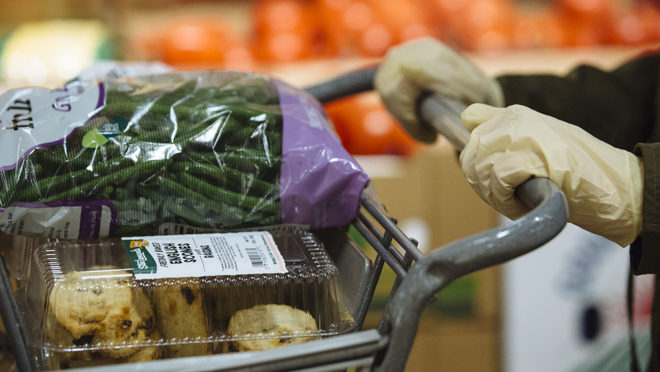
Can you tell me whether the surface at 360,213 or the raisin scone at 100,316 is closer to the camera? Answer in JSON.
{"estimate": "raisin scone at 100,316"}
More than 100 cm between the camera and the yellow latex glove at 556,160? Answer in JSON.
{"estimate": false}
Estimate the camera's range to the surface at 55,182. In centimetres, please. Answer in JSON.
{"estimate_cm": 64.4}
